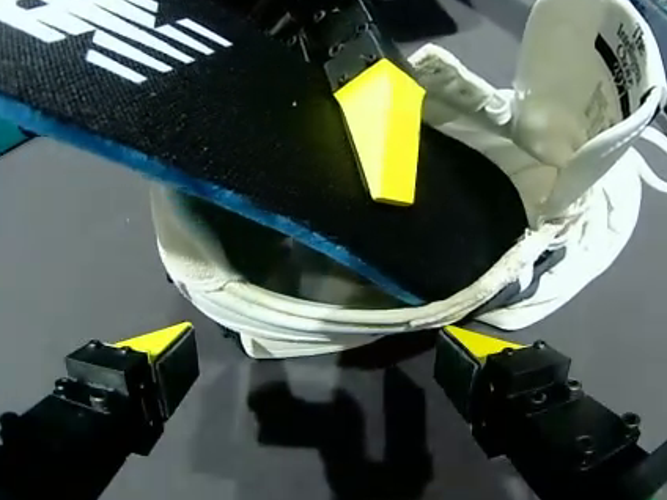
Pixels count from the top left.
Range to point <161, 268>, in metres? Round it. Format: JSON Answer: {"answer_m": 0.21}
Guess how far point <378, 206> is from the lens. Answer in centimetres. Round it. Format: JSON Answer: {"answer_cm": 9}
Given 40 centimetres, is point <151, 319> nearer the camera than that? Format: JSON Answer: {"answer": true}
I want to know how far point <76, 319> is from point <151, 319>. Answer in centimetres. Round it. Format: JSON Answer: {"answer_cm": 8}
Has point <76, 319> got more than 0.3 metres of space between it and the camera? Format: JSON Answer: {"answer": false}
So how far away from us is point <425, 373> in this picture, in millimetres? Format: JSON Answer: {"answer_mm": 176}
